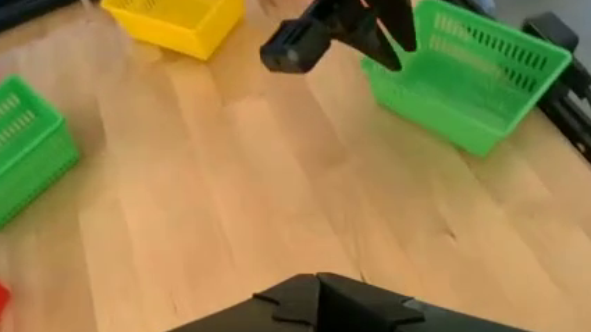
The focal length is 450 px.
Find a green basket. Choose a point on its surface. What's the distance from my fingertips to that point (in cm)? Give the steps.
Where the fingertips would meet: pixel (316, 295), depth ~ 11.0 cm
Green basket: pixel (476, 75), depth ~ 47.4 cm
Forward = object depth - fingertip depth = 47.4 - 11.0 = 36.4 cm
Right of the fingertips ~ 20.2 cm
Down from the fingertips ~ -16.8 cm
Straight-line distance = sqrt(forward**2 + right**2 + down**2) = sqrt(36.4**2 + 20.2**2 + (-16.8)**2) = 44.9 cm
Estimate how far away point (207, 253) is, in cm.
43.2
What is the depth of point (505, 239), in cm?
38.7
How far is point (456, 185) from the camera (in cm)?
42.0
